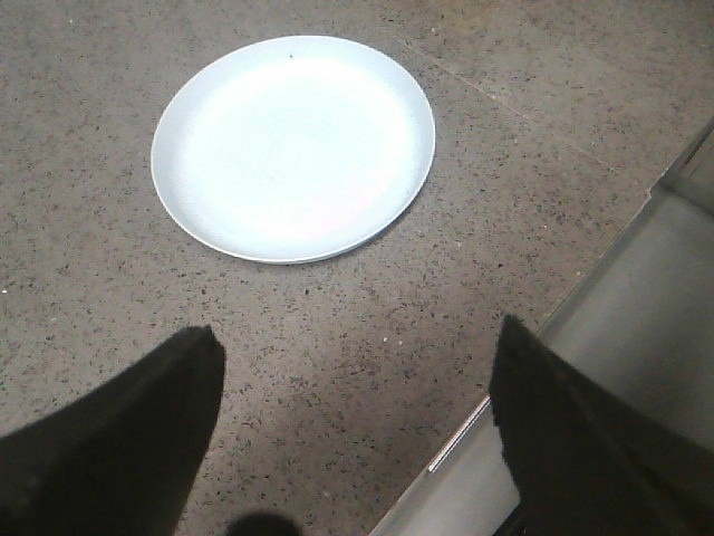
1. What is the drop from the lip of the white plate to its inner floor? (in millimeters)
17
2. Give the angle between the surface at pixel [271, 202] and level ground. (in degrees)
1
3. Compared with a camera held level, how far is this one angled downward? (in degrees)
63
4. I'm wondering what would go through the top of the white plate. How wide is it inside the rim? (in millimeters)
168
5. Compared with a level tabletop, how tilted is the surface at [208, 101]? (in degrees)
32
